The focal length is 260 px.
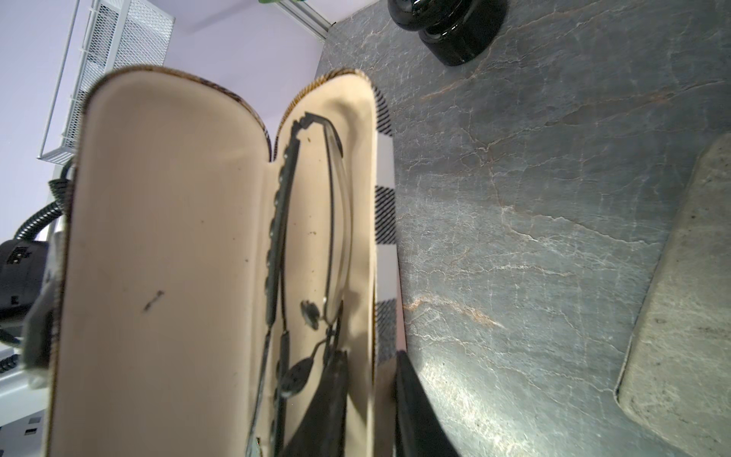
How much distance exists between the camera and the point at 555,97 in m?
0.23

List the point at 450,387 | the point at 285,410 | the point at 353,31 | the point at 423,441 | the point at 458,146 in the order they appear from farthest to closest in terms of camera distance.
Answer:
the point at 353,31, the point at 458,146, the point at 450,387, the point at 285,410, the point at 423,441

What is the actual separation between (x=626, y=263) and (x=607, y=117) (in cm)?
10.7

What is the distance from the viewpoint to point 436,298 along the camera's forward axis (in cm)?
28.6

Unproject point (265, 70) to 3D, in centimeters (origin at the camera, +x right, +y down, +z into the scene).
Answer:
(-24.4, -34.4, 62.0)

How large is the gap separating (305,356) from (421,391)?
0.238 ft

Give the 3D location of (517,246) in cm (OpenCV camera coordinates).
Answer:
(13.8, 2.0, 23.5)

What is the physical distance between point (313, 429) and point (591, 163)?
258mm

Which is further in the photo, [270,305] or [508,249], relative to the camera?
[508,249]

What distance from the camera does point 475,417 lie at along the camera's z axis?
0.24 metres

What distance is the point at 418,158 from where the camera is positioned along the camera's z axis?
33.9cm

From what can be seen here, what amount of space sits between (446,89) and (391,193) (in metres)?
0.29

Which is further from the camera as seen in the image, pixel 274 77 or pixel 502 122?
pixel 274 77

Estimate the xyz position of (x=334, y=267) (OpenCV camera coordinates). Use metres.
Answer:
(-0.015, 0.020, 0.121)

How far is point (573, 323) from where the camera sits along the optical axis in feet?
0.65

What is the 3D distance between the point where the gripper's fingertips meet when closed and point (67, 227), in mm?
128

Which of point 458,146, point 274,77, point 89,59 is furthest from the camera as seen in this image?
point 274,77

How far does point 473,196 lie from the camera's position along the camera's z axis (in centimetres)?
27.4

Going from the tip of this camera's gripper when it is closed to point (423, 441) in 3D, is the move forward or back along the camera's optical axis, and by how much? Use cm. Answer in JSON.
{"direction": "back", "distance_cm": 3.5}

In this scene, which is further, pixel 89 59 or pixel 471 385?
pixel 89 59

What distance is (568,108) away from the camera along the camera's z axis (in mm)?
223

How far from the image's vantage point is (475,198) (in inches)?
10.70

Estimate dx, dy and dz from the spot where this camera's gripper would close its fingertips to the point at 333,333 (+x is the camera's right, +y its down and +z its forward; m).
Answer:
(-0.015, -0.005, 0.019)

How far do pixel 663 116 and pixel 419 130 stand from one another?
220 mm

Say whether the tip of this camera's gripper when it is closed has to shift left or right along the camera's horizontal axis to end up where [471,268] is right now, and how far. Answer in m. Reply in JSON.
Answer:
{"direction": "right", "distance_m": 0.108}

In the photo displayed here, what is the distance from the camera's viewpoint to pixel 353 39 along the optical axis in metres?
0.53

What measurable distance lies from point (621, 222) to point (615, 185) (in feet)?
0.09
